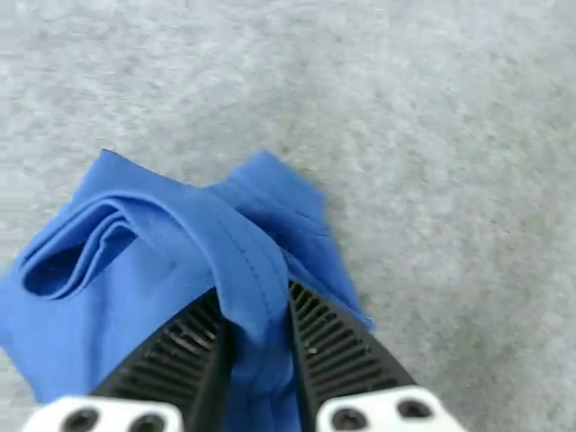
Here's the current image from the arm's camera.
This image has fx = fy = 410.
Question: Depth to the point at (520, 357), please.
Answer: 25.4 centimetres

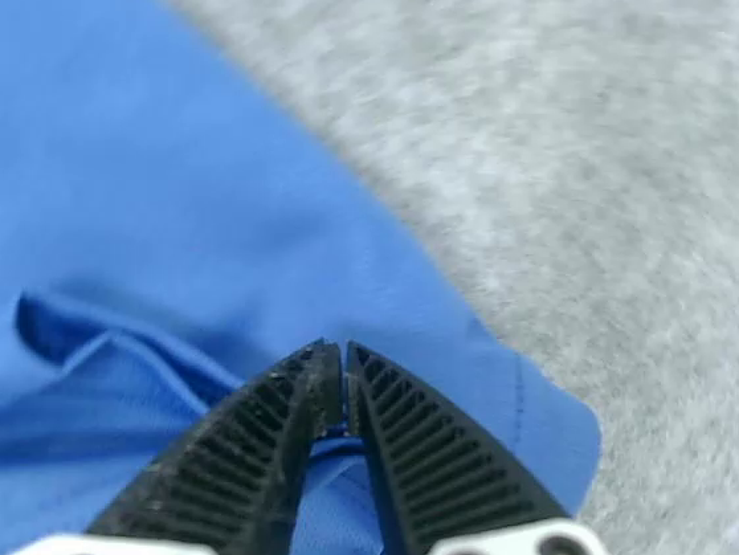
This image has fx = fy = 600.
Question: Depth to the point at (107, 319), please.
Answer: 12.9 centimetres

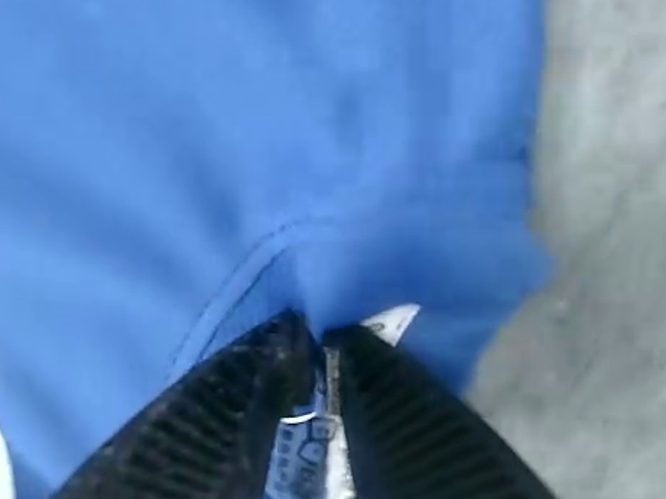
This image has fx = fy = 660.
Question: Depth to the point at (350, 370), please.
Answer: 10.8 centimetres

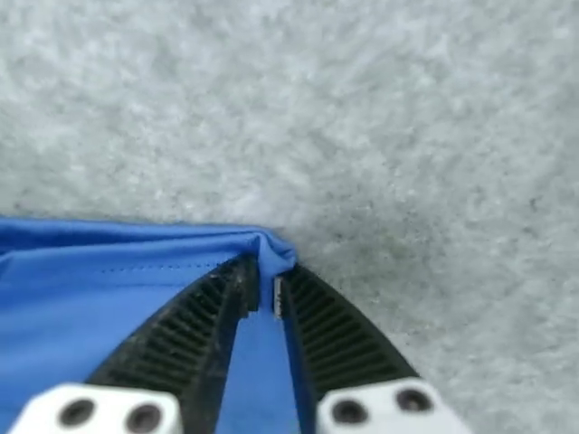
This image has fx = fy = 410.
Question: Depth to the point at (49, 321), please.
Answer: 12.6 centimetres

